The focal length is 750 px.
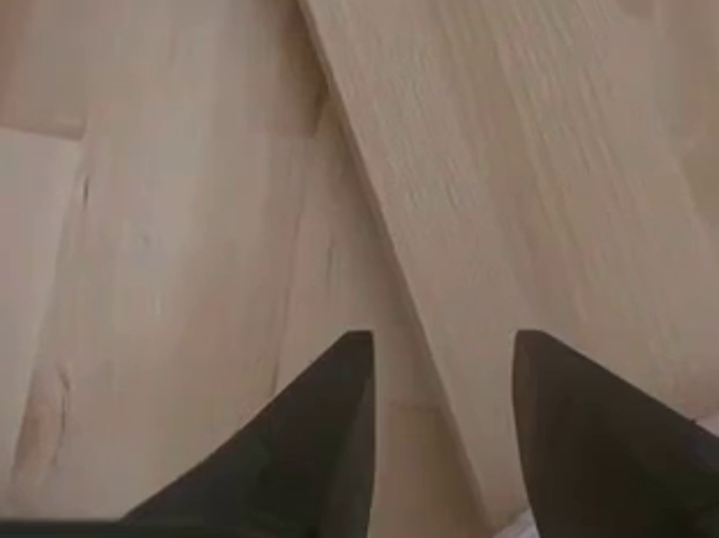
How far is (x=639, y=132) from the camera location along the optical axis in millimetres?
288

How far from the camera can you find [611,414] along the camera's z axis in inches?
3.05

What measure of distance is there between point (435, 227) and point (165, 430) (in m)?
0.133

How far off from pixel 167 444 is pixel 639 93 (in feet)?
0.760

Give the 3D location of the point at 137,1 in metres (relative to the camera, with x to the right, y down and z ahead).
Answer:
(-0.093, -0.113, 0.311)

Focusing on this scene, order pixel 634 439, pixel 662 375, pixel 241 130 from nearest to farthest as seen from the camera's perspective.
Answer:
1. pixel 634 439
2. pixel 662 375
3. pixel 241 130

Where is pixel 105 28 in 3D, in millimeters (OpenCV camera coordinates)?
(-106, -100, 308)

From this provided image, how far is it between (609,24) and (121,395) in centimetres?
24.2

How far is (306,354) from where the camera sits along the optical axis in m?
0.311

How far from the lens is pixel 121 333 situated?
0.300 meters

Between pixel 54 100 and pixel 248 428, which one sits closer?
pixel 248 428

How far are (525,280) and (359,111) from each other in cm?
8.7

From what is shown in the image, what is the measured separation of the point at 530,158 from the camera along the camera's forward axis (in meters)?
0.279

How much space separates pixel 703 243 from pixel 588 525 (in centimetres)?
24.0

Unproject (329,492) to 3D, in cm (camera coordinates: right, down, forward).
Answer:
(-0.2, 1.8, 6.3)

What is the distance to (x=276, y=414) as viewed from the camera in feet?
0.257

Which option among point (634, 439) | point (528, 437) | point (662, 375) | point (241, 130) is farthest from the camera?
point (241, 130)

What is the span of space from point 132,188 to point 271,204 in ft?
0.184

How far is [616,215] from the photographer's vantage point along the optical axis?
284mm

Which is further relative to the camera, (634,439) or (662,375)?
(662,375)

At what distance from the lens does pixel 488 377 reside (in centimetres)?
27.1

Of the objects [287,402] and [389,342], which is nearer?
[287,402]

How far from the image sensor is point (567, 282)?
278 millimetres
